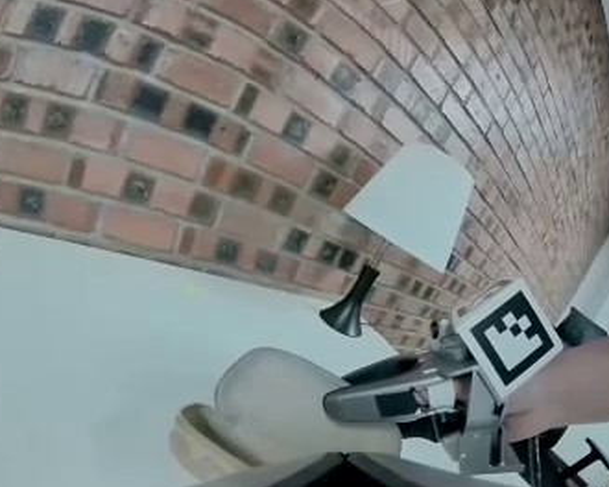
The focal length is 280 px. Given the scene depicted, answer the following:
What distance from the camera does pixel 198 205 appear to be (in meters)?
0.448

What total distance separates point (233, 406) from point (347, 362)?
252 millimetres

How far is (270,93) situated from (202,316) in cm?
35.0

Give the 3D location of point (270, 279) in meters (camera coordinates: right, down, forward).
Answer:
(-0.068, 0.070, 0.552)

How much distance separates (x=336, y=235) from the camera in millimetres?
581

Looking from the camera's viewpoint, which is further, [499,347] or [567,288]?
[567,288]

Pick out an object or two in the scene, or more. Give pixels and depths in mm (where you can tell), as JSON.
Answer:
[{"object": "brick wall", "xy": [144, 37]}, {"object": "case", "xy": [274, 391], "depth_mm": 210}]

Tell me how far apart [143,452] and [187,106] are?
1.391 ft

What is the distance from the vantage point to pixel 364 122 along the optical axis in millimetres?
513

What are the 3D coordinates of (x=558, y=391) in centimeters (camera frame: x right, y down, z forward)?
(21.1, 11.2, 15.3)

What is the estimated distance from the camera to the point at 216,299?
420mm

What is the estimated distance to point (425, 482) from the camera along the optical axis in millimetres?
61

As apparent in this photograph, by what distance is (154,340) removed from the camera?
0.273 meters

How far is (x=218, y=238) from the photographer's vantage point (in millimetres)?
481

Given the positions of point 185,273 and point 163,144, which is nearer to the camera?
point 163,144

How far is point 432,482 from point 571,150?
1.437 m

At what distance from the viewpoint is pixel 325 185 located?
0.529 meters

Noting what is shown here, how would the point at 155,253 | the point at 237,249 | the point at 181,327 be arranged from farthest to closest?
1. the point at 237,249
2. the point at 155,253
3. the point at 181,327
